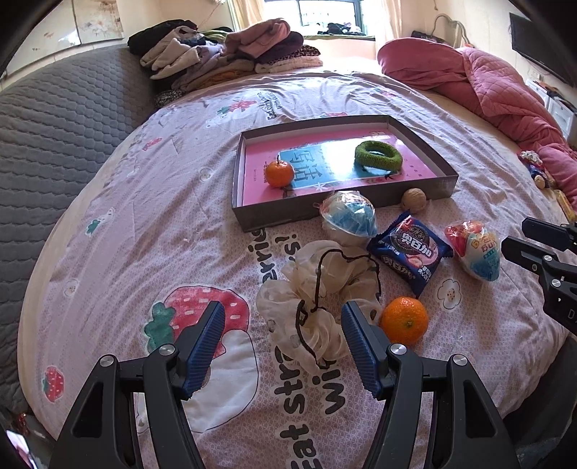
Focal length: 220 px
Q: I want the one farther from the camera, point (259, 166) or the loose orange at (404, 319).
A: point (259, 166)
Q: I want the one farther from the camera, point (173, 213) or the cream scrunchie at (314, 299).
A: point (173, 213)
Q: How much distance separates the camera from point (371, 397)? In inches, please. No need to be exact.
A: about 5 in
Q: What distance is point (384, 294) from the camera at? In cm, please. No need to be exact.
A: about 18 cm
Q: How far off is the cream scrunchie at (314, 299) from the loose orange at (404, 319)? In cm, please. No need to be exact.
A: about 8 cm
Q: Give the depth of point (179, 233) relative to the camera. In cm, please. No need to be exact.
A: about 27 cm
